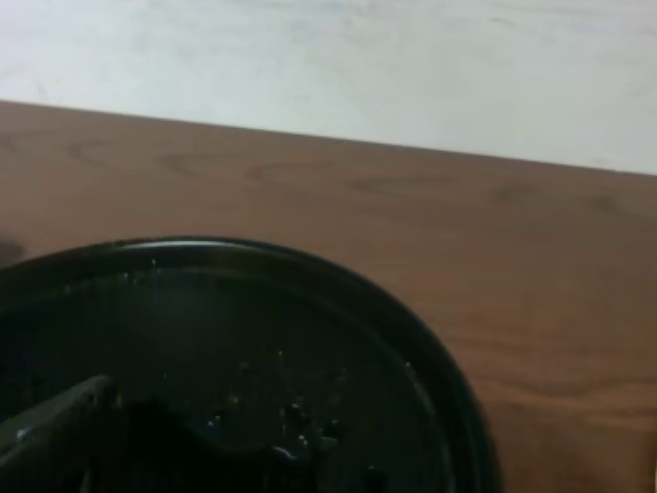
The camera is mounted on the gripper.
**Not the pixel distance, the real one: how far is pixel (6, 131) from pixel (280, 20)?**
321 millimetres

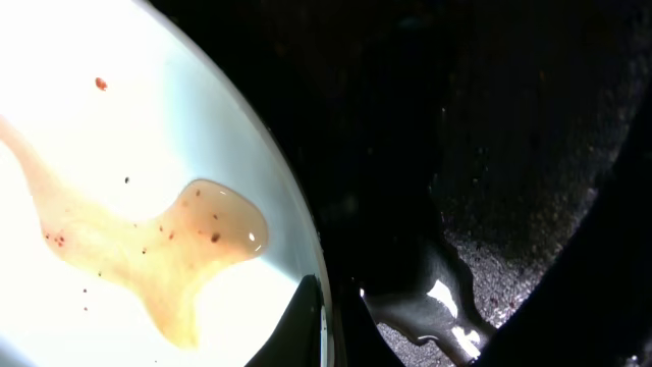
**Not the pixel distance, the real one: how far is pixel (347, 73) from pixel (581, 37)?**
48 millimetres

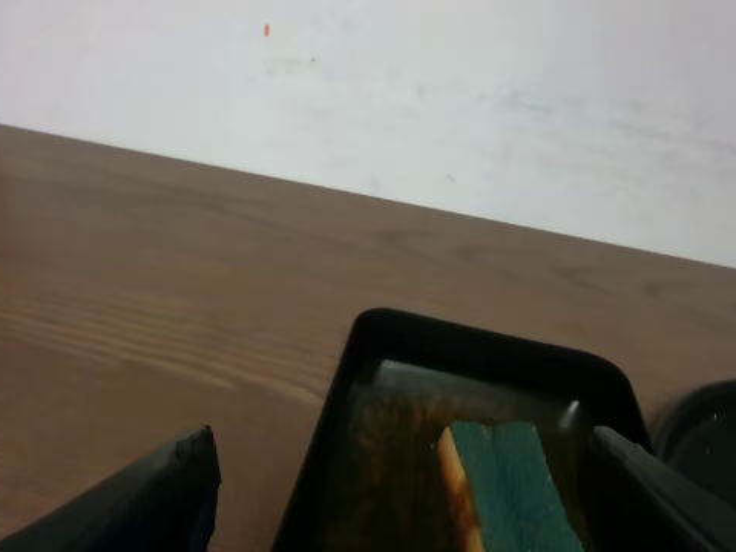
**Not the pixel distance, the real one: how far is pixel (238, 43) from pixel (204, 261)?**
247 millimetres

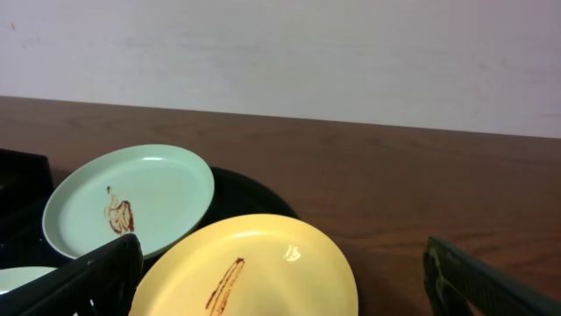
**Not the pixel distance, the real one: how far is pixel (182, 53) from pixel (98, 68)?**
208 millimetres

